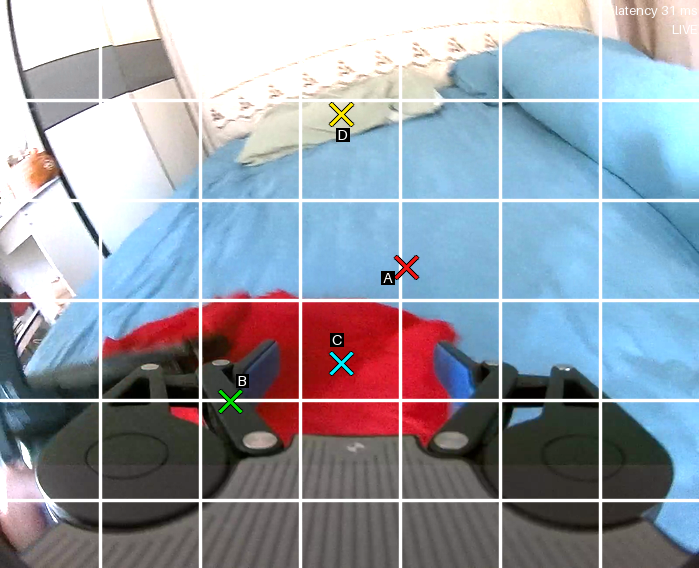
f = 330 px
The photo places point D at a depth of 87.6 centimetres.
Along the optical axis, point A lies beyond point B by 30.2 centimetres.
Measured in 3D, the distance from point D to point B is 95.2 centimetres.
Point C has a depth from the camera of 27.2 centimetres.
